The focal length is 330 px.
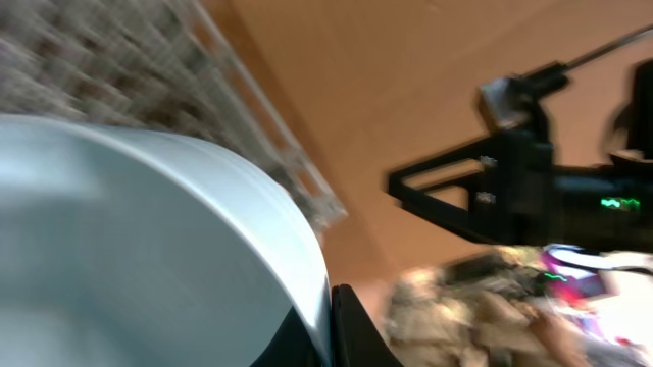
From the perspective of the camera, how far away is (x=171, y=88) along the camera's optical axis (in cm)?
48.7

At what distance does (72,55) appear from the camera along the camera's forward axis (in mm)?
387

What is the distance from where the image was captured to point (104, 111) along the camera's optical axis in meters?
0.40

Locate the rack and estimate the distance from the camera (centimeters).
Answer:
[93, 51], 40.7 centimeters

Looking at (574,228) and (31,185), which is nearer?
(31,185)

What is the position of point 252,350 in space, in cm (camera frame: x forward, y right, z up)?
(12.4, -2.9, -6.2)

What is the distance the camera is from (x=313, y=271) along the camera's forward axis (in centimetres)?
8.9

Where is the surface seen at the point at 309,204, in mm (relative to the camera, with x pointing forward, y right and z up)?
(549, -32, -33)

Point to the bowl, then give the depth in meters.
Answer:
(144,234), 0.124 meters

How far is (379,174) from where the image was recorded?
778 millimetres

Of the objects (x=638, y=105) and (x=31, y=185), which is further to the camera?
(x=638, y=105)

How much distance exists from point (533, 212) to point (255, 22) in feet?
2.26

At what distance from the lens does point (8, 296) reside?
111 millimetres

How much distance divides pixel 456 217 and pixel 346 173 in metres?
0.60

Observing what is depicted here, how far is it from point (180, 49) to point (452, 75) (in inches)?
19.09

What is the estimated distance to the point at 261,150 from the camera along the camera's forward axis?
1.775 feet

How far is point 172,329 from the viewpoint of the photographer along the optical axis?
0.13 m

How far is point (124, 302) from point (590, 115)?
746 millimetres

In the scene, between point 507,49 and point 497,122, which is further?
point 507,49
